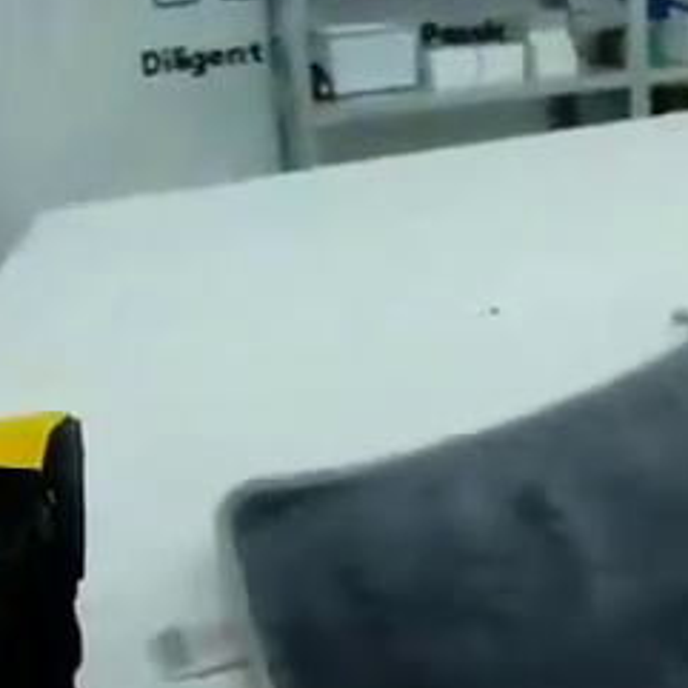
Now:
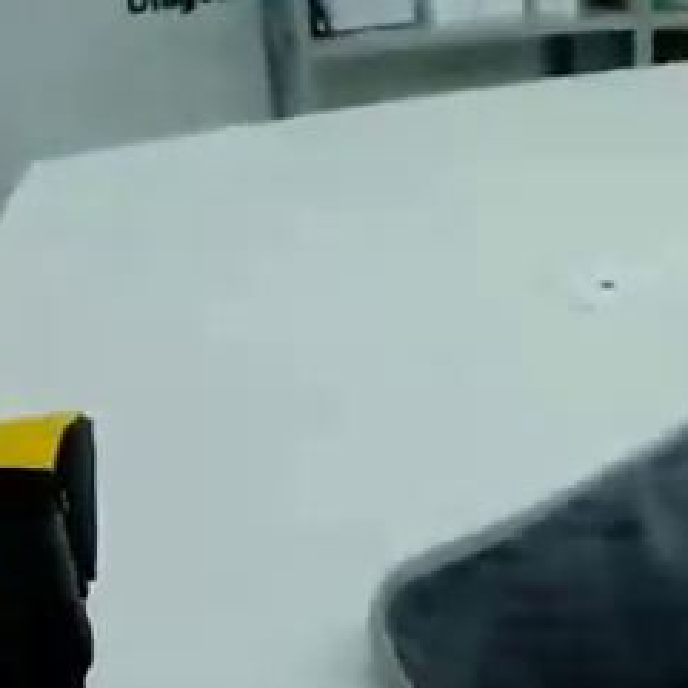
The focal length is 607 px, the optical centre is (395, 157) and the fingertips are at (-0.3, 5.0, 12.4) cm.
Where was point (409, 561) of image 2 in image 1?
[253, 481]
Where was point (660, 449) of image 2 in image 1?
[493, 435]
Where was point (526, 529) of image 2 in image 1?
[358, 477]
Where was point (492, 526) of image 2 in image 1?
[328, 469]
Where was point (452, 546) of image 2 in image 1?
[291, 478]
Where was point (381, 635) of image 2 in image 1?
[221, 530]
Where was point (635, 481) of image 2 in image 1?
[463, 456]
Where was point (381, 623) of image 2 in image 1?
[223, 522]
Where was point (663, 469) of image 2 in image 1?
[488, 451]
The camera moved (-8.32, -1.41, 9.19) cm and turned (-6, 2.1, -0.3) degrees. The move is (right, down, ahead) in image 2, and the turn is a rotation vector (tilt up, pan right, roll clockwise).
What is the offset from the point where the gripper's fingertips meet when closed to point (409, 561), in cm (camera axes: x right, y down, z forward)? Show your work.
Match in image 1: (253, 481)
Lens distortion: too large to triangulate
Estimated depth ≈ 18.3 cm
Right of the camera ≈ 0.5 cm
Down from the camera ≈ 14.5 cm
Offset = (right, down, depth) − fingertips = (0.5, 14.5, 18.3) − (-0.3, 5.0, 12.4) = (0.8, 9.5, 5.9) cm
Between the fingers? no
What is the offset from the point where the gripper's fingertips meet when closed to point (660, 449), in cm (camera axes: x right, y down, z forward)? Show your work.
Match in image 1: (493, 435)
Lens distortion: too large to triangulate
Estimated depth ≈ 24.0 cm
Right of the camera ≈ 12.4 cm
Down from the camera ≈ 13.7 cm
Offset = (right, down, depth) − fingertips = (12.4, 13.7, 24.0) − (-0.3, 5.0, 12.4) = (12.7, 8.7, 11.6) cm
Between the fingers? no
